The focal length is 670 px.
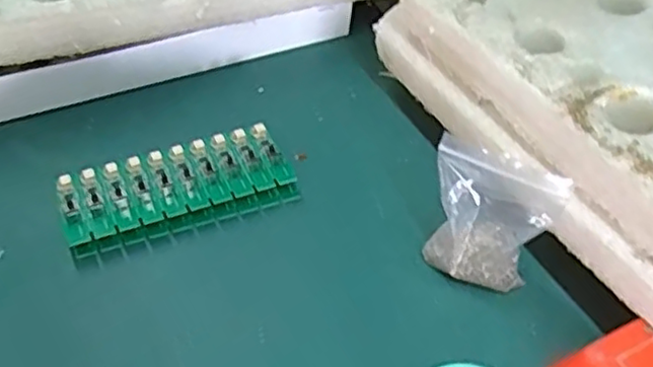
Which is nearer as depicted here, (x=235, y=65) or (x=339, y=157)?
(x=339, y=157)

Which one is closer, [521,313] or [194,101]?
[521,313]

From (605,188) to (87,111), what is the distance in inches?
13.63

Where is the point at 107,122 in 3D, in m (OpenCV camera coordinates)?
(-0.153, -0.043, 0.472)

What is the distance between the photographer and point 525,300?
15.15 inches

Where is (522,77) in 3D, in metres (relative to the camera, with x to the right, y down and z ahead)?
(0.105, -0.056, 0.359)

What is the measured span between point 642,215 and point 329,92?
0.814ft

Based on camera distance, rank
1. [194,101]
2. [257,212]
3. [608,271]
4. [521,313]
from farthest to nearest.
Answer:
1. [194,101]
2. [257,212]
3. [521,313]
4. [608,271]

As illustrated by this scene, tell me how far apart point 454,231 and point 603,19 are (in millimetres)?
146

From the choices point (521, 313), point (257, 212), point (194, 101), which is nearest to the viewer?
point (521, 313)

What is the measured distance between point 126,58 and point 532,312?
12.32 inches

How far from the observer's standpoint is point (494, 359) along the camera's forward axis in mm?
365

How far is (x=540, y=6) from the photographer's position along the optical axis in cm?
40.1

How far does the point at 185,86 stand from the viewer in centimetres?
49.8

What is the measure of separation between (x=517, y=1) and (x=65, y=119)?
31.4 centimetres

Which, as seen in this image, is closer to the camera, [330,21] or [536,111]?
[536,111]

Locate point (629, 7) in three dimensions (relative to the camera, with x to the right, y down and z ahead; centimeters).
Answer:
(17.2, -10.0, 38.4)

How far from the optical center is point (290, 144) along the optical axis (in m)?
0.459

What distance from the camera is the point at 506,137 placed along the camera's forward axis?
1.274 feet

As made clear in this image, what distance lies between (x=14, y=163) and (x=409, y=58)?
270mm

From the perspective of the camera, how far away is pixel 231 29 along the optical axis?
489mm

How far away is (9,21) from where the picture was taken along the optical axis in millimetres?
421

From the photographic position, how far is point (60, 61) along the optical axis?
0.446 m
